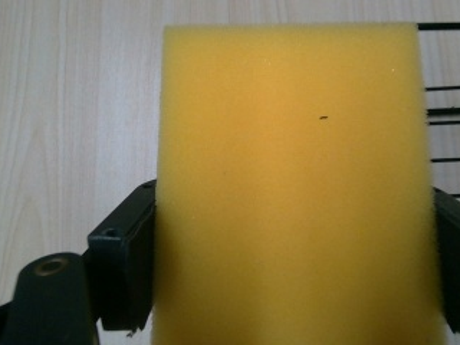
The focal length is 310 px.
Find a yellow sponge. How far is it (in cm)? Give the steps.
Location: (291, 178)
Edges: (157, 184), (430, 184)
Size in pixels = 430 - 157 = 273 px
Real size ≈ 6.7 cm
Depth = focal length * real size / size in pixels = 310 * 6.7 / 273 = 7.6 cm
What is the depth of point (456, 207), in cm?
7.8
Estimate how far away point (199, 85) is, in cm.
7.8
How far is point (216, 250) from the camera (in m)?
0.075
